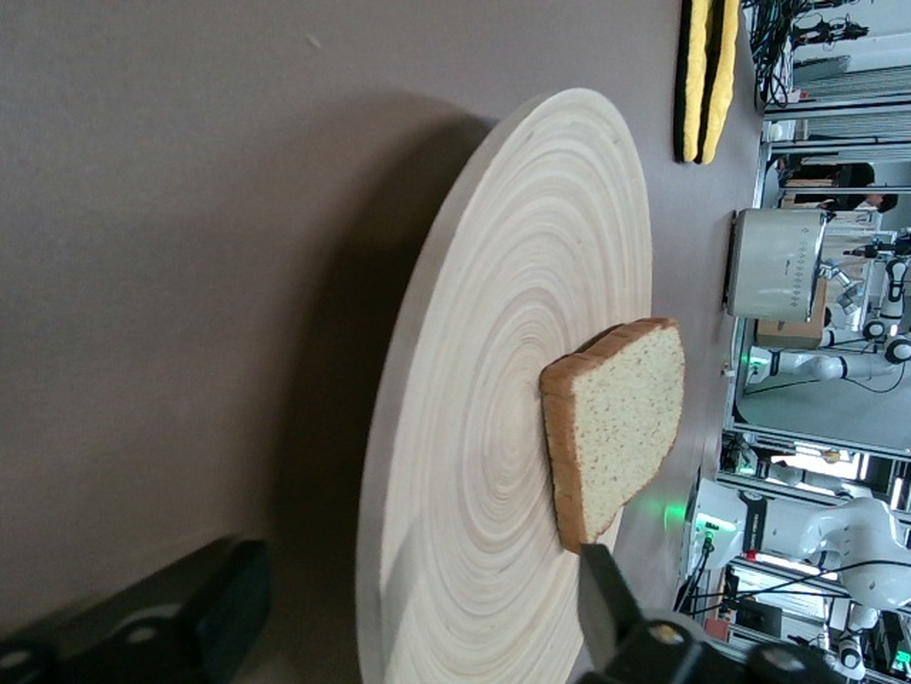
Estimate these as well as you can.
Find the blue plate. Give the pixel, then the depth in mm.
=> I can't answer that: there isn't a blue plate in the photo.
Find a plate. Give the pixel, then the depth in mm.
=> [470, 428], 228 mm
